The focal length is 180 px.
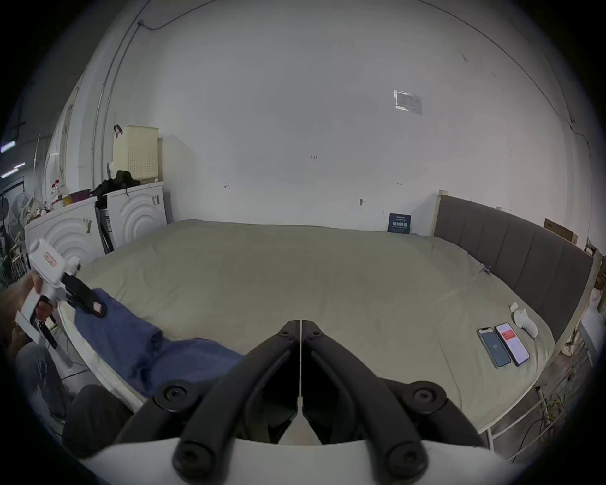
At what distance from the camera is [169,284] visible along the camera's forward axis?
47.6 centimetres

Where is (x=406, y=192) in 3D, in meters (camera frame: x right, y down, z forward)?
(0.731, -0.359, 1.104)

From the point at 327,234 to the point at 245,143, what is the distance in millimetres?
856

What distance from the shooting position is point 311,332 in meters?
0.090

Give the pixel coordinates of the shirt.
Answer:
(184,357)

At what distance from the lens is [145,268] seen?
545 mm

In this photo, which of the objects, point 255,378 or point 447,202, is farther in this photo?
point 447,202

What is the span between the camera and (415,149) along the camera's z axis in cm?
98.8

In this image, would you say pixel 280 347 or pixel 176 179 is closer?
pixel 280 347

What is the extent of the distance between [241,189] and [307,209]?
1.651 feet

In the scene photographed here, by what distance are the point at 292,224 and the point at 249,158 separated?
1.855 feet

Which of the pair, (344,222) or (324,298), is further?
(344,222)

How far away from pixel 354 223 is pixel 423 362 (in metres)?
1.043

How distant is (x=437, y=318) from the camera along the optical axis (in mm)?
373

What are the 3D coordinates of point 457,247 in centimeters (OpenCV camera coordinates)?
(88.1, 2.5, 77.4)

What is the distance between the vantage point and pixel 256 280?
0.545 meters

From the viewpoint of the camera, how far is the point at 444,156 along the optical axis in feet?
3.153

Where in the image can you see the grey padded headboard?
(519, 248)

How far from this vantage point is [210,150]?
3.708 feet
